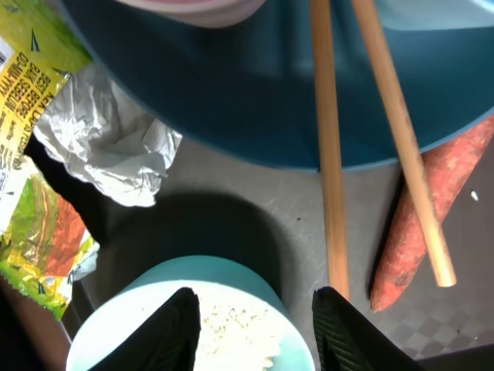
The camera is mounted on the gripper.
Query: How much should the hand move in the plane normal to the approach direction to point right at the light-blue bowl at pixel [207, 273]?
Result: Left 2.0 centimetres, down 3.2 centimetres
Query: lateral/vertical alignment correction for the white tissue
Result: Left 6.1 centimetres, up 2.5 centimetres
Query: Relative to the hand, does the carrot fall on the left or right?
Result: Right
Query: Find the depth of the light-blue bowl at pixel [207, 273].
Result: 15.4 centimetres
